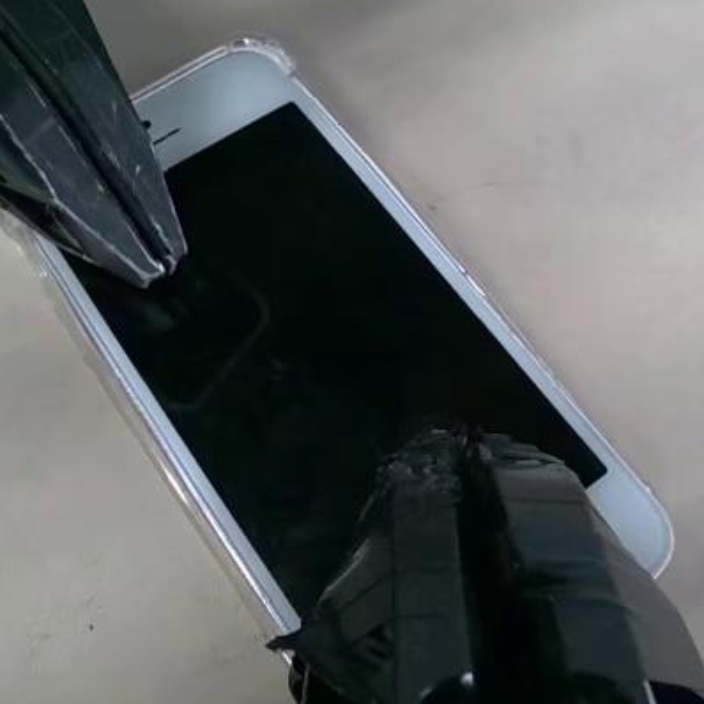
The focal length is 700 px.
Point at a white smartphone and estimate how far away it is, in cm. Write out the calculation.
Location: (400, 345)
Edge pixels: (187, 508), (468, 275)
Span in the image = √((468 - 187)² + (508 - 275)²) = 365 px
True span ≈ 6.3 cm
Distance from the camera = focal length × true span / span in the image = 700 × 6.3 / 365 = 12.1 cm
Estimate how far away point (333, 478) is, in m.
0.11
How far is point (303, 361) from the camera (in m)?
0.12
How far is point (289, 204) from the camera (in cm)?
13.0
